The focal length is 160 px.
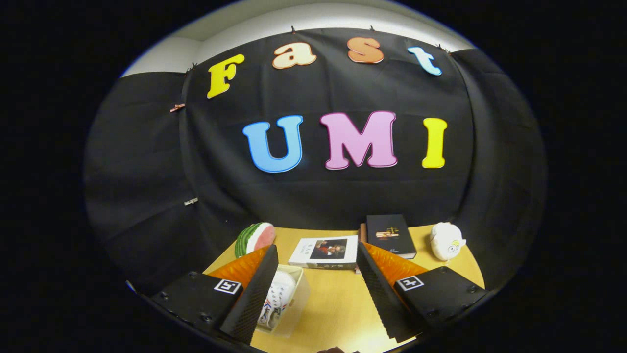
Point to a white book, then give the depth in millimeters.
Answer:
(324,251), 585 millimeters

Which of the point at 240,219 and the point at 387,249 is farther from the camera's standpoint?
the point at 240,219

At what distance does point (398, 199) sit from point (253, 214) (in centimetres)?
90.1

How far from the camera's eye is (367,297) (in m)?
0.38

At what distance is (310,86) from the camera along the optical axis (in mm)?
681

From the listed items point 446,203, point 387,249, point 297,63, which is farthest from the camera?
point 446,203

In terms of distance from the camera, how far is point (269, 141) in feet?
2.70

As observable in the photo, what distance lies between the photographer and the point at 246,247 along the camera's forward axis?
1.851 feet

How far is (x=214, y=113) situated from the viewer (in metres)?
0.79

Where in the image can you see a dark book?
(390,234)

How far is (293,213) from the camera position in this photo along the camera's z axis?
94.3 cm

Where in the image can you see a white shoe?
(280, 292)

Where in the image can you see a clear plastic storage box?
(302, 294)

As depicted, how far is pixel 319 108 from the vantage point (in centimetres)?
72.2

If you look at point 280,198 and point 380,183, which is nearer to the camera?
point 380,183

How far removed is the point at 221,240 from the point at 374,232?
3.636 feet

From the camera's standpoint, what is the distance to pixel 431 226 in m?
0.68

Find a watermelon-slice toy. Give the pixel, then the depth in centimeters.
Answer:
[255,238], 61.0 centimeters

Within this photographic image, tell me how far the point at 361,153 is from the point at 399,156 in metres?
0.20

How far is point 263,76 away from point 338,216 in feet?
3.40

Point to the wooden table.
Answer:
(338, 309)

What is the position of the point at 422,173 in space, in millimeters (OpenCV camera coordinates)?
(587, -61, 758)

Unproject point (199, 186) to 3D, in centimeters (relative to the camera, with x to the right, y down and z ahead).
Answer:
(-84.7, 3.0, 92.5)
